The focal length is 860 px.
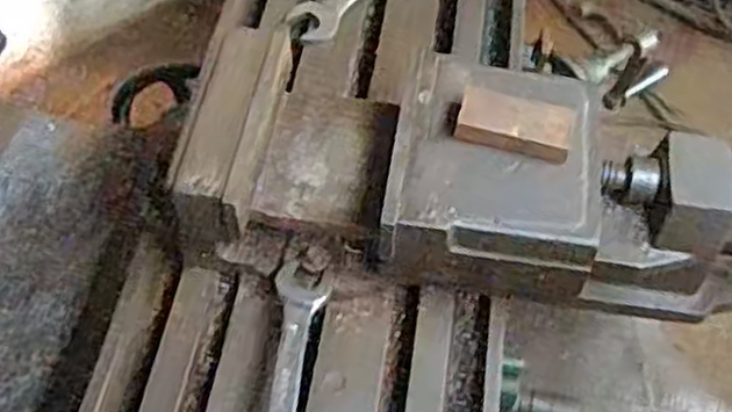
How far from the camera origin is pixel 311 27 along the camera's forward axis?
0.740m

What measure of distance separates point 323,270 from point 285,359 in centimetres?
6.8

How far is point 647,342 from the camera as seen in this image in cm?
76.5

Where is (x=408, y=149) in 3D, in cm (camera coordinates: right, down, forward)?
(2.7, -3.6, 54.4)

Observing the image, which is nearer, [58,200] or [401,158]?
[401,158]

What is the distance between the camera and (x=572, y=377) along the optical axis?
0.752m

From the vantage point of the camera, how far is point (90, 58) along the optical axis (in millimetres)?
1898

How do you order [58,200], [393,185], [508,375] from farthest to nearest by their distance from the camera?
[58,200] > [508,375] > [393,185]

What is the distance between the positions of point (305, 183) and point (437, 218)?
0.106 meters

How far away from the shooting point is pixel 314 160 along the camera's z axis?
0.588 m

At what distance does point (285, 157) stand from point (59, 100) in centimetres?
145.2

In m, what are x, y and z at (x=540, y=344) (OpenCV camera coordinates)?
(0.156, 0.123, 0.766)

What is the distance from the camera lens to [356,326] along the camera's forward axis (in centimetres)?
59.0

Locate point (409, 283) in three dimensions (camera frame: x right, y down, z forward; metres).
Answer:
(0.031, 0.054, 0.604)

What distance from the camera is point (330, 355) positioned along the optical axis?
58.1 cm

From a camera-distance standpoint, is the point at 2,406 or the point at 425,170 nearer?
the point at 425,170

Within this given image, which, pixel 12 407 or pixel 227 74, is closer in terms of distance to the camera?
pixel 227 74

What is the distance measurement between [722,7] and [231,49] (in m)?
1.713

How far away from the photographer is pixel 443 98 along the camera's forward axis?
57.3 cm

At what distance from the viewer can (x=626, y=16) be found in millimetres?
2035

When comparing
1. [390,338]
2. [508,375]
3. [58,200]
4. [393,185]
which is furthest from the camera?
[58,200]

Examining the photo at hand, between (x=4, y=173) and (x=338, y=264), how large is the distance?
0.422m

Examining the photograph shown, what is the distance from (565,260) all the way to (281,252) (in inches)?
7.71
